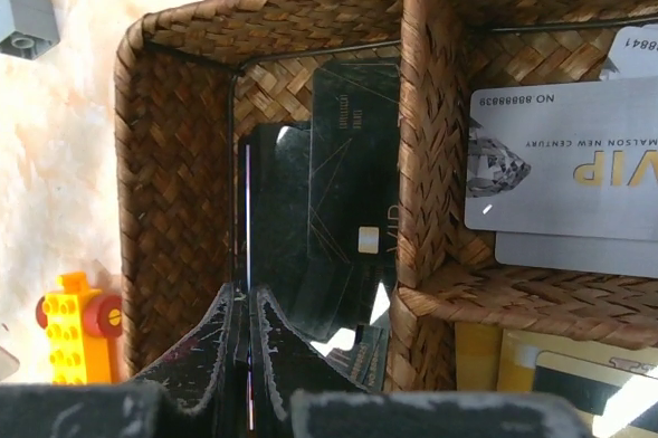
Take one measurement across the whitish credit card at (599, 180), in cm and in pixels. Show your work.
True span ≈ 5.4 cm
Opposite edges: (599, 83), (599, 237)
Span in pixels = 237 - 83 = 154 px
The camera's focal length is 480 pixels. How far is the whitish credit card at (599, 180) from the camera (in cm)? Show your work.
Depth = focal length * true span / span in pixels = 480 * 5.4 / 154 = 16.8 cm
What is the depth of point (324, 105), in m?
0.22
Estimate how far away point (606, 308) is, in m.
0.13
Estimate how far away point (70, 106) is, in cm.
31.6
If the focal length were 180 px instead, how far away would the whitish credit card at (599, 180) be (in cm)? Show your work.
Depth = focal length * true span / span in pixels = 180 * 5.4 / 154 = 6.3 cm
